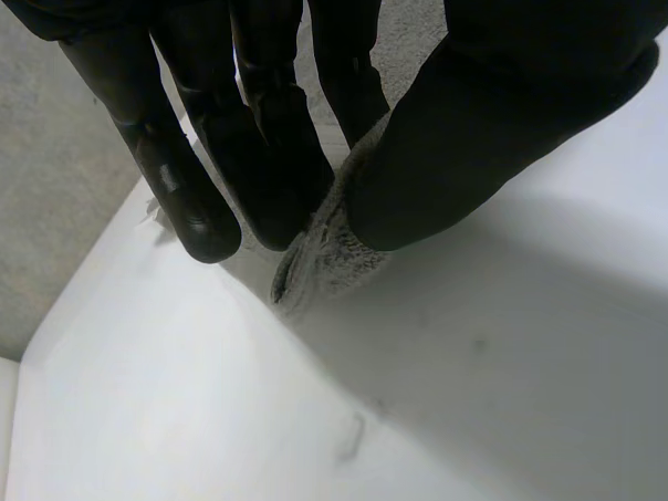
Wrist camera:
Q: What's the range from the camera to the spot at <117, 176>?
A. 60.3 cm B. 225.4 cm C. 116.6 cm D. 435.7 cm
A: A. 60.3 cm
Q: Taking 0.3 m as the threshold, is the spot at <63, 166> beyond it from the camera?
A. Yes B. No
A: A. Yes
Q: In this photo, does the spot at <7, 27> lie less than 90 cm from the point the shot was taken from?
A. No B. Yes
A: B. Yes
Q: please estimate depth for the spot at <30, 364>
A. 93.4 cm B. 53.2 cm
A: B. 53.2 cm
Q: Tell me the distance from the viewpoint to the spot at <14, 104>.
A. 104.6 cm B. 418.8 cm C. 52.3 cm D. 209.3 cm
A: C. 52.3 cm
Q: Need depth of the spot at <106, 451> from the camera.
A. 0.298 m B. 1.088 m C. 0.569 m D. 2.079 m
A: A. 0.298 m
